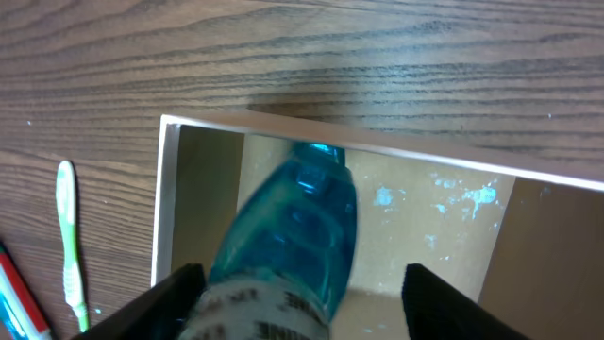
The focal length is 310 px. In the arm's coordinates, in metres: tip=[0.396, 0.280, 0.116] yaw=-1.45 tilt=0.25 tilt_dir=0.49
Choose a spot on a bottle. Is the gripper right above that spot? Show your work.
Bottle: pixel (271, 298)
Going straight down, the gripper lands at: (316, 184)
Gap right in the picture: about -0.004 m
Gap up in the picture: about 0.010 m (measured in the arm's xy plane; from this camera angle, the point appears below the landing spot)
Picture right, in the arm's axes = (cos(yaw), sin(yaw)) = (cos(-1.45), sin(-1.45)) = (0.121, -0.993)
Picture up, in the arm's axes = (-sin(yaw), cos(yaw)) = (0.993, 0.121)
Move = gap right * picture right + gap up * picture up = -0.004 * (0.121, -0.993) + 0.010 * (0.993, 0.121) = (0.009, 0.005) m
Target = tip + move = (0.396, 0.280) + (0.009, 0.005) = (0.405, 0.285) m
Length of the move = sqrt(0.009^2 + 0.005^2) = 0.010 m
Lined up (within 0.02 m)? 0.010 < 0.02, so yes
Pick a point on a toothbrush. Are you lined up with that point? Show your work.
Toothbrush: pixel (66, 174)
Going straight down, the gripper lands at: (316, 184)
Gap right in the picture: about -0.192 m
Gap up in the picture: about 0.002 m
Picture right, in the arm's axes = (cos(yaw), sin(yaw)) = (cos(-1.45), sin(-1.45)) = (0.121, -0.993)
Picture up, in the arm's axes = (-sin(yaw), cos(yaw)) = (0.993, 0.121)
Move = gap right * picture right + gap up * picture up = -0.192 * (0.121, -0.993) + 0.002 * (0.993, 0.121) = (-0.021, 0.191) m
Target = tip + move = (0.396, 0.280) + (-0.021, 0.191) = (0.375, 0.471) m
Length of the move = sqrt((-0.021)^2 + 0.191^2) = 0.192 m
Lined up (within 0.02 m)? 0.192 >= 0.02, so no
